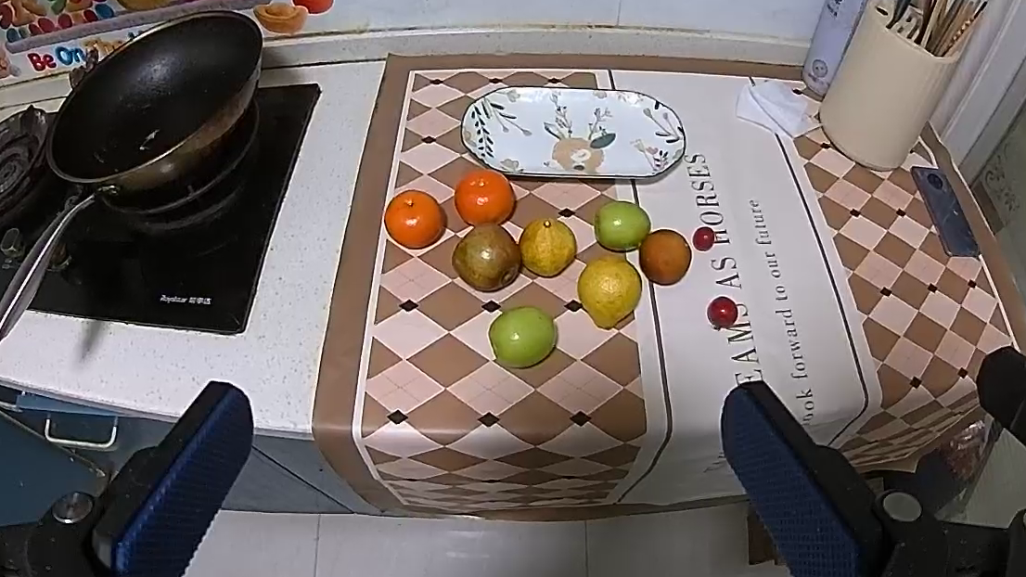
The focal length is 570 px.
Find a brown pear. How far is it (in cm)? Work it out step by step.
Pixel: (485, 255)
Endpoints: (463, 281), (511, 237)
Apparent span = sqrt((511 - 463)**2 + (281 - 237)**2) = 65 px
Real span ~ 6.4 cm
Distance from the camera = focal length * real span / apparent span = 570 * 6.4 / 65 = 56.1 cm
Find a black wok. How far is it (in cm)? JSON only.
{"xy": [157, 104], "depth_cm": 69.9}
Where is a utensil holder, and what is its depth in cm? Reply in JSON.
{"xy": [888, 99], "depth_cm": 59.8}
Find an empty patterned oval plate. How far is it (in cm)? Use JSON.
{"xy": [571, 130], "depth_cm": 72.3}
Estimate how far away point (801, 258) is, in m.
0.596
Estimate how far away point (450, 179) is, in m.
0.685
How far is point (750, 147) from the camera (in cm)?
70.8
